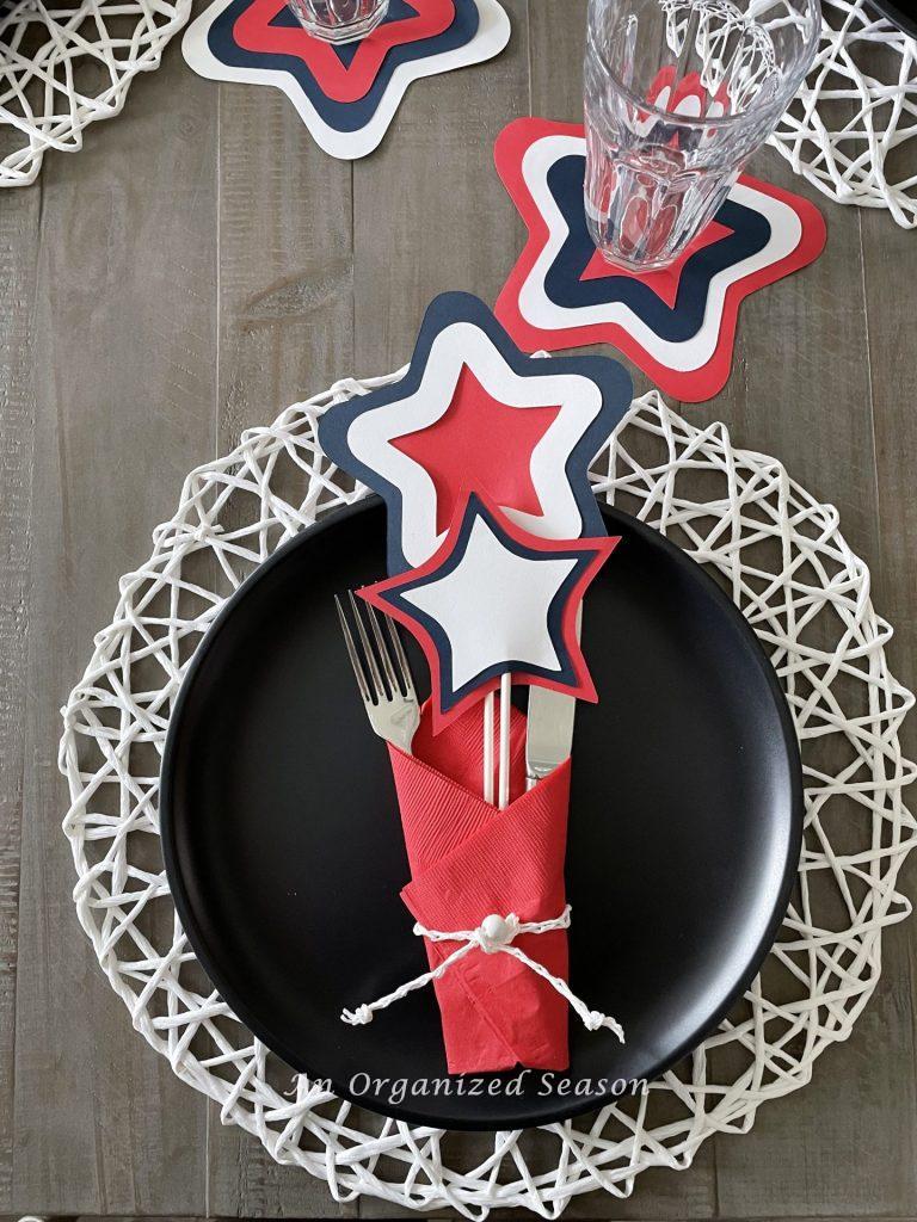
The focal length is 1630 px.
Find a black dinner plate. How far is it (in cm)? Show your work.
Pixel: (346, 863)
Endpoints: (165, 838), (801, 824)
Apparent span = √((801 − 165)² + (838 − 824)²) = 636 px
Physical span ≈ 27.5 cm
Depth = focal length × physical span / apparent span = 1630 × 27.5 / 636 = 70.5 cm
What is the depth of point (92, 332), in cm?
78.3
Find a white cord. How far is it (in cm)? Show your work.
Pixel: (488, 944)
Endpoints: (342, 1014), (620, 1024)
Apparent span = √((620 − 342)² + (1024 − 1014)²) = 278 px
Physical span ≈ 11.3 cm
Depth = focal length × physical span / apparent span = 1630 × 11.3 / 278 = 66.3 cm
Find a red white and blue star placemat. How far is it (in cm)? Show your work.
Pixel: (646, 302)
Endpoints: (528, 239), (805, 265)
Apparent span = √((805 − 528)² + (265 − 239)²) = 278 px
Physical span ≈ 13.2 cm
Depth = focal length × physical span / apparent span = 1630 × 13.2 / 278 = 77.4 cm
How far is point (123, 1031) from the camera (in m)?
0.720
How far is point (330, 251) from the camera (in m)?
0.788
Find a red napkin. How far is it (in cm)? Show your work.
Pixel: (485, 886)
Endpoints: (459, 717), (514, 1062)
Apparent span = √((514 − 459)² + (1062 − 717)²) = 349 px
Physical span ≈ 14.3 cm
Depth = focal length × physical span / apparent span = 1630 × 14.3 / 349 = 66.8 cm
